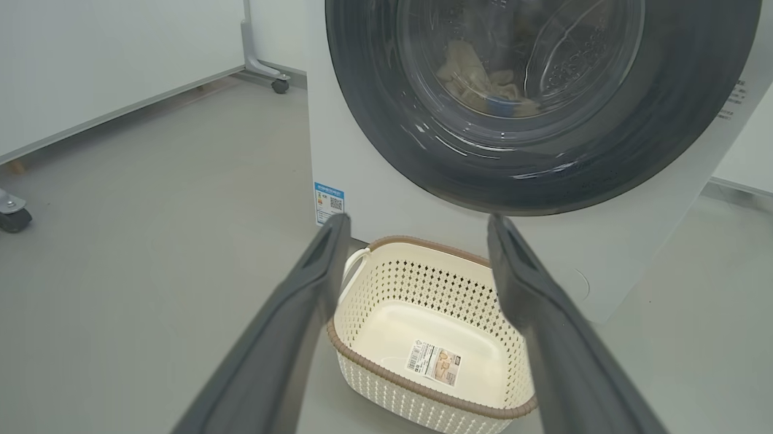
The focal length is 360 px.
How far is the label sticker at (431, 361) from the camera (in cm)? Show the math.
True size ≈ 8.0 cm
Endpoints: (410, 353), (458, 371)
Apparent size = √((458 − 410)² + (371 − 353)²) = 51 px
Depth = focal length × true size / apparent size = 360 × 8.0 / 51 = 56.5 cm
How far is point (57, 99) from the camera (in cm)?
86.2
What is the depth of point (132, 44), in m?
1.002
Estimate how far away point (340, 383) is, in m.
0.531
